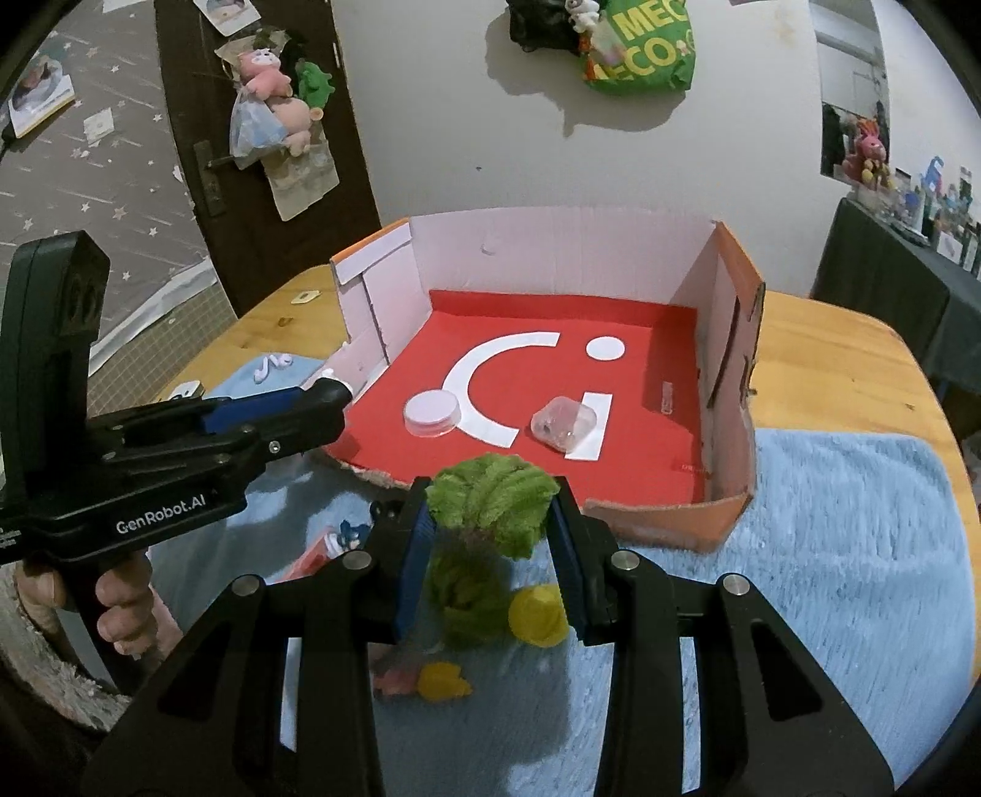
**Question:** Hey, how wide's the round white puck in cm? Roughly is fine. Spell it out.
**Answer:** four centimetres

